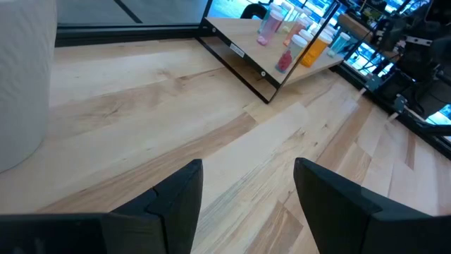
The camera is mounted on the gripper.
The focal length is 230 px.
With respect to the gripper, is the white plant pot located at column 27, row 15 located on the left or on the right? Left.
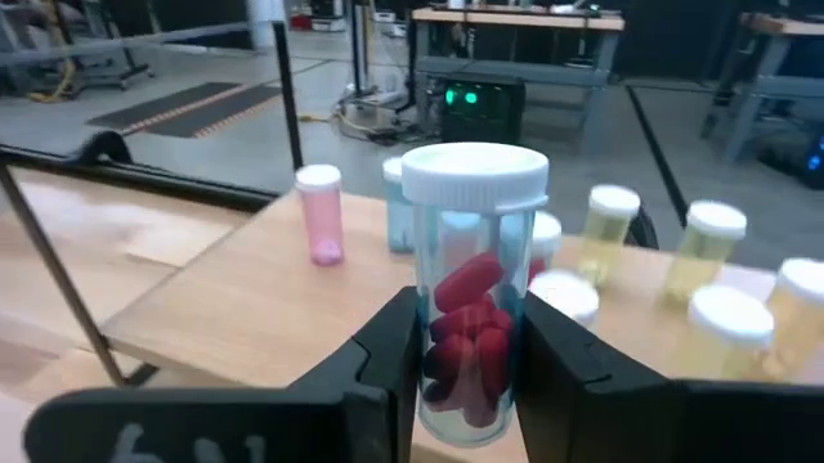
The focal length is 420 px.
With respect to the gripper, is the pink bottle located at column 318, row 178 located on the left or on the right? Left.
